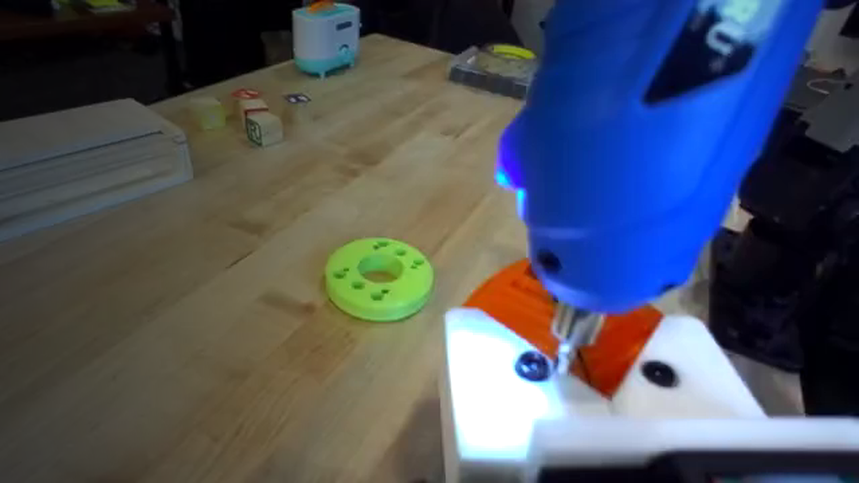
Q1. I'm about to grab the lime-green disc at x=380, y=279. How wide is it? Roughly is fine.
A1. 9 cm

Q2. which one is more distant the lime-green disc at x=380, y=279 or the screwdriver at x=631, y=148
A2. the lime-green disc

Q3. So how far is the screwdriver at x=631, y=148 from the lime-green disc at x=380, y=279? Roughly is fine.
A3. 34 cm

